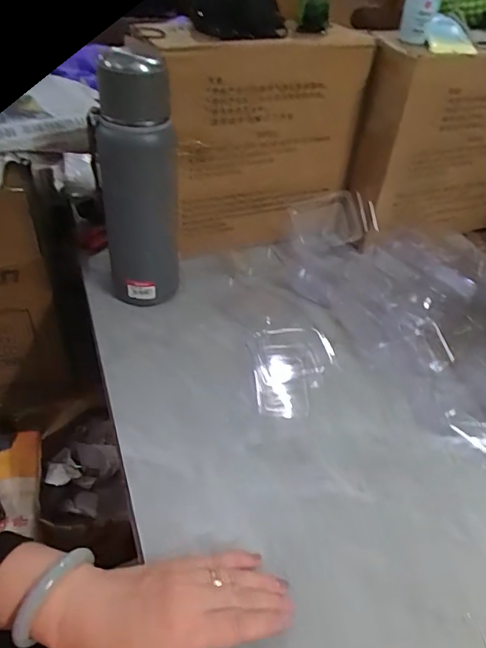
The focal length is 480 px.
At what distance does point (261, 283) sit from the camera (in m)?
0.66

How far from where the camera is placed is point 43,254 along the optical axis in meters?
0.69

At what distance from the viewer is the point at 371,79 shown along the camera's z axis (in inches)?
24.56

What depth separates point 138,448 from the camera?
1.511ft

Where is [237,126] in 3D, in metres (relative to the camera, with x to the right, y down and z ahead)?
(-0.007, -0.239, 0.582)

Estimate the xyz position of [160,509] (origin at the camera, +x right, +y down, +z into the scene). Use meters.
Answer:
(-0.071, 0.159, 0.417)

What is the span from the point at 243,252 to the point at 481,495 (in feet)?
1.40

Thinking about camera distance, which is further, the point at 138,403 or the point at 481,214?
the point at 481,214

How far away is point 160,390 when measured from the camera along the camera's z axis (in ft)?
1.73

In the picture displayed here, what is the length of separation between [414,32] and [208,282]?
402 mm

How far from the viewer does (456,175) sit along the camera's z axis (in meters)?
0.72

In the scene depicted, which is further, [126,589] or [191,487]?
[191,487]

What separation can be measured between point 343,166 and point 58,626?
62.4 centimetres

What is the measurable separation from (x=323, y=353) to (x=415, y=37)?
16.03 inches

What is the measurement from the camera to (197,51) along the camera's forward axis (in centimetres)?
51.4

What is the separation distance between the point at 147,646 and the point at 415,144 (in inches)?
24.25

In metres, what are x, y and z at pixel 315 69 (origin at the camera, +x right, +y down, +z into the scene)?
(0.089, -0.311, 0.586)

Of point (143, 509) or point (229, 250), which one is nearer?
point (143, 509)

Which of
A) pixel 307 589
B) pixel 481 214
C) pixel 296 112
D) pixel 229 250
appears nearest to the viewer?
pixel 307 589

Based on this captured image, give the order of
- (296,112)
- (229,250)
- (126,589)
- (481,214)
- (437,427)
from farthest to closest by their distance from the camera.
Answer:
(481,214)
(229,250)
(296,112)
(437,427)
(126,589)

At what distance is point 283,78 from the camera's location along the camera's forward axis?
1.902ft

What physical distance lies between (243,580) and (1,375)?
60.5 centimetres

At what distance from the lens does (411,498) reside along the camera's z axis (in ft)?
1.45
